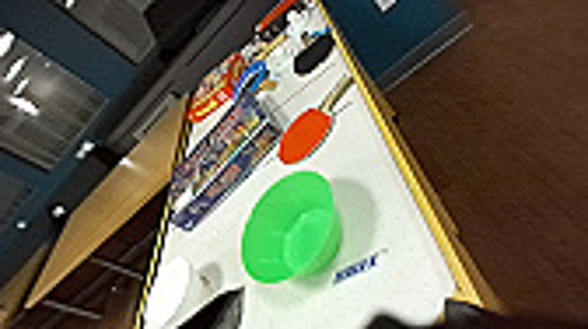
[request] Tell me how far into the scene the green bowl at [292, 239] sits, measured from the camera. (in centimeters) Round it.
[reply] Roughly 59 cm
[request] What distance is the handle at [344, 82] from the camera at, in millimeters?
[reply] Roughly 726 mm
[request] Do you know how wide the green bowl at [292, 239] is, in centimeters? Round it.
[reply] Roughly 17 cm
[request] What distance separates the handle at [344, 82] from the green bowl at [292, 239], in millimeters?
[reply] Roughly 377 mm
